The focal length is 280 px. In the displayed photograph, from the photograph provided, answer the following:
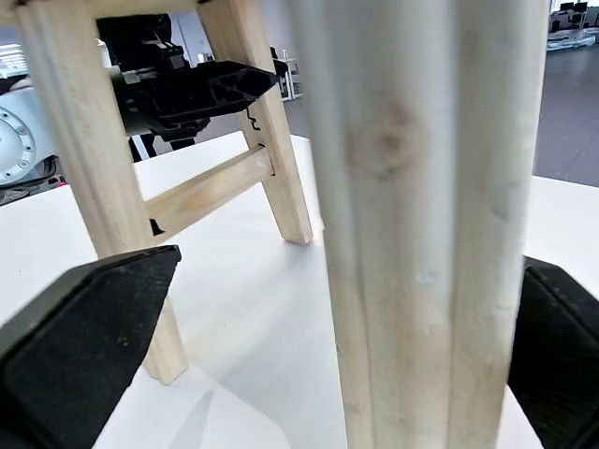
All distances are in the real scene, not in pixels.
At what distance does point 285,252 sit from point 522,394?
0.876 feet

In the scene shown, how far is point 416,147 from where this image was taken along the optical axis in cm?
4.5

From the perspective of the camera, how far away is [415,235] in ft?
0.170

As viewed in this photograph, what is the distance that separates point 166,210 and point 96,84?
2.65 inches

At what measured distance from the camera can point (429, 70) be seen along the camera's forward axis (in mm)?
41

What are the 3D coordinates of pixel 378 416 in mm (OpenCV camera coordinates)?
(18, 49, 78)

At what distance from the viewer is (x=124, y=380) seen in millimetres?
71

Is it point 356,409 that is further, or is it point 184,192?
point 184,192

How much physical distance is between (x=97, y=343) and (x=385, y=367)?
0.066 m

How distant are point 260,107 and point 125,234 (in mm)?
164

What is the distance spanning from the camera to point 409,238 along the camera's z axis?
0.052 meters

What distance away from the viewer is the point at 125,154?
13.5 cm

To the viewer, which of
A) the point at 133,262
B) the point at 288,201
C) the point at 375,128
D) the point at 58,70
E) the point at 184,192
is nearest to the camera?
the point at 375,128

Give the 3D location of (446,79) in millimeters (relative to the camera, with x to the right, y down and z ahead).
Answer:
(20, -23, 42)

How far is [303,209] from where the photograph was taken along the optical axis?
30.2 cm

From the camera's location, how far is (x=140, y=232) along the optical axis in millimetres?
144

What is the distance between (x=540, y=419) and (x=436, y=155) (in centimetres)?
6.4

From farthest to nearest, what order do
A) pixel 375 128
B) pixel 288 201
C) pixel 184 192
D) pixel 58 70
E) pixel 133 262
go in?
pixel 288 201 → pixel 184 192 → pixel 58 70 → pixel 133 262 → pixel 375 128

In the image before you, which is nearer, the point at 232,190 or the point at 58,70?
the point at 58,70

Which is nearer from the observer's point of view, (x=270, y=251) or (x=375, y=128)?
(x=375, y=128)

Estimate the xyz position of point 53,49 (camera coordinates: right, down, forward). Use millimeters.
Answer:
(-99, -72, 107)

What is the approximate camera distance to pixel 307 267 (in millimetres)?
295

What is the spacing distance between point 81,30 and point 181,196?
8.7 cm
